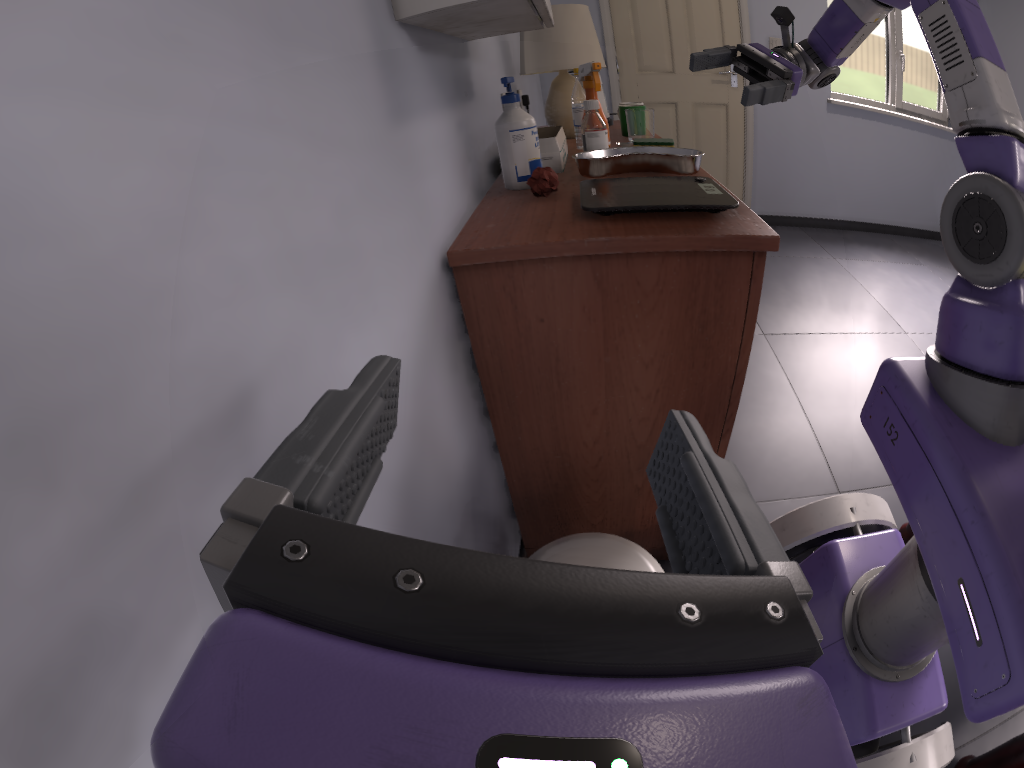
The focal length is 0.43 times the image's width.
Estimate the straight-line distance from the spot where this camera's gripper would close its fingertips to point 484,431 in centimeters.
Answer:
57.8

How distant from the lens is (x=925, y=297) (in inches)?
63.39

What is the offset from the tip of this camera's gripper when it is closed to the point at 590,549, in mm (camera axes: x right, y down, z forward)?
(114, 242, 478)

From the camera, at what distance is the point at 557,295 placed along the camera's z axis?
21.83 inches

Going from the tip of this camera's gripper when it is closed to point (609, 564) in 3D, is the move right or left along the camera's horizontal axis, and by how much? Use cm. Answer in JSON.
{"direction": "right", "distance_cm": 13.8}

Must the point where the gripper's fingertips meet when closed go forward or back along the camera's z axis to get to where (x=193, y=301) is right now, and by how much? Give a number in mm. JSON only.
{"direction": "forward", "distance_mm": 23}

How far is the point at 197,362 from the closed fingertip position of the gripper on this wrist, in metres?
0.17

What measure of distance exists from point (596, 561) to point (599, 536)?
0.06 metres

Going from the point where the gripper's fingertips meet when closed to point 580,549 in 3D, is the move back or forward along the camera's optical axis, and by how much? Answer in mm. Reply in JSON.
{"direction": "forward", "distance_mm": 482}

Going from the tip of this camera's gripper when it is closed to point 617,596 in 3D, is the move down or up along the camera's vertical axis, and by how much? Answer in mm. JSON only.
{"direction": "down", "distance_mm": 20}

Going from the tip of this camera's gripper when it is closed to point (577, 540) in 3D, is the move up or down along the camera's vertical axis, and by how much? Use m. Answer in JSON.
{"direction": "down", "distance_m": 0.235}

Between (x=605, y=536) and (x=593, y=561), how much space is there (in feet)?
0.20

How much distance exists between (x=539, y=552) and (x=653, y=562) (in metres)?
0.18

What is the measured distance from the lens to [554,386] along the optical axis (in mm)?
653

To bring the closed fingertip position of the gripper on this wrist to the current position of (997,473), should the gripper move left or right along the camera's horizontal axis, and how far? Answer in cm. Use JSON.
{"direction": "right", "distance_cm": 42.1}

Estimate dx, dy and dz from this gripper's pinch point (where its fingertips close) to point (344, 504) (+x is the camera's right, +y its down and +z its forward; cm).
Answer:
(-5.0, 1.9, -4.9)

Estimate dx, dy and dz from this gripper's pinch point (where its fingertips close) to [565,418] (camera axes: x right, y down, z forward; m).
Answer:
(0.079, 0.043, 0.540)

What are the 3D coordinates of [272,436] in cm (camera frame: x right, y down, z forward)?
(-14.5, 3.2, 23.6)

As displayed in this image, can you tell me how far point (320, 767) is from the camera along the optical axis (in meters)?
0.03

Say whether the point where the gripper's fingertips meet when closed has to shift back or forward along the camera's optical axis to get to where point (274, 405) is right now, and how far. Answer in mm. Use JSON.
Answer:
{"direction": "forward", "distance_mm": 87}
